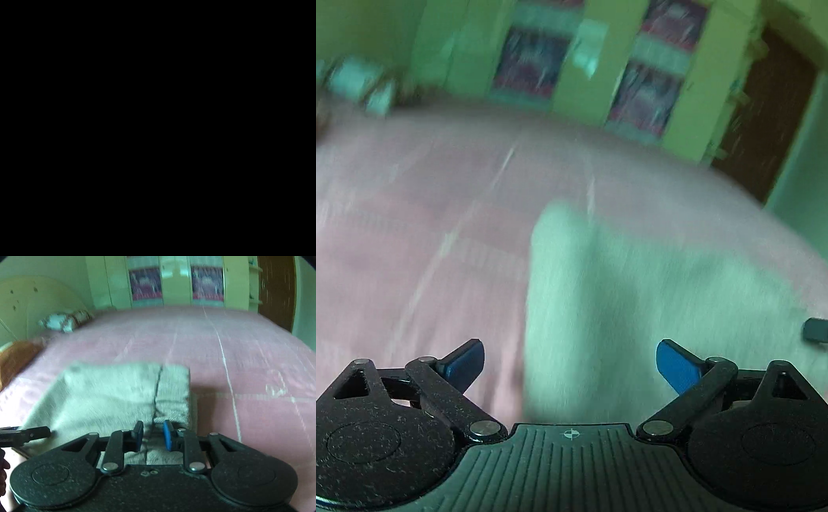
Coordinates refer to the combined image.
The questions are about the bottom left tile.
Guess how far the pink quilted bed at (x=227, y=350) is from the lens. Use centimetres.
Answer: I'd say 39.1 centimetres.
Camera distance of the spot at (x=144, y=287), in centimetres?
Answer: Roughly 150.4 centimetres.
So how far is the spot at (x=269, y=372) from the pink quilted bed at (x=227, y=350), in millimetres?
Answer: It comes to 146 millimetres.
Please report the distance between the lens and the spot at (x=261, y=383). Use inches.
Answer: The camera is 10.5 inches from the spot at (x=261, y=383).
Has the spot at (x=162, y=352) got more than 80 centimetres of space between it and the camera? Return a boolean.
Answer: false
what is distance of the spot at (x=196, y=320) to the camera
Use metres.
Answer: I'd estimate 0.654 metres.
